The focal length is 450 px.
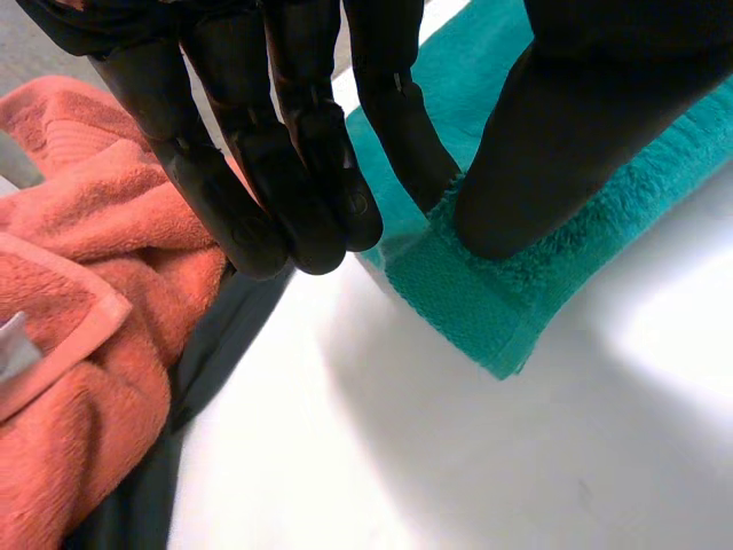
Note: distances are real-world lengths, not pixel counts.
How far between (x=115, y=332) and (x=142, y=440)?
2.24 inches

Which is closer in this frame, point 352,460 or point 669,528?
point 669,528

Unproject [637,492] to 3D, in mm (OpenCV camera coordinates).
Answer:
(75, 59, 123)

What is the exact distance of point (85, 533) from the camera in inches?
8.06

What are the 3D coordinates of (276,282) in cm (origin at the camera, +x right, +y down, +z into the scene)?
(-5.9, 0.2, 29.2)

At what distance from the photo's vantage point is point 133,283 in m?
0.255

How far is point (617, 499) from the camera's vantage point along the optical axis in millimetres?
124

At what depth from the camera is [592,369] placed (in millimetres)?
149

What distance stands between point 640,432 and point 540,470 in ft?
0.103

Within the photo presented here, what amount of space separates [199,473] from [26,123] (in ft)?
1.104

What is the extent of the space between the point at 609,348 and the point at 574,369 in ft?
0.044

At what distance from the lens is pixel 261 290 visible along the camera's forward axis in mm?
284

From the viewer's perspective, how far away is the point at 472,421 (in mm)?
163

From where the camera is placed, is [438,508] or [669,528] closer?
[669,528]

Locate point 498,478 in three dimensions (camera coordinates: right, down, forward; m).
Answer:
(0.043, 0.065, 0.146)

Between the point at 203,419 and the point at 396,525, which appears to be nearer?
the point at 396,525

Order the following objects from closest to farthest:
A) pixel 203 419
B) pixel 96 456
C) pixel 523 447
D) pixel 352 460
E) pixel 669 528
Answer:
pixel 669 528, pixel 523 447, pixel 352 460, pixel 96 456, pixel 203 419

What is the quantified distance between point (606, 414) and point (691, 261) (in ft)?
0.207

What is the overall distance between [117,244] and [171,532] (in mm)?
156

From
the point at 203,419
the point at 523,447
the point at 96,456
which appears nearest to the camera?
the point at 523,447

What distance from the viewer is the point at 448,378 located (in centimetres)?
18.0

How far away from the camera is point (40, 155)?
0.385 meters

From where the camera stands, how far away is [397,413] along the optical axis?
0.184 m
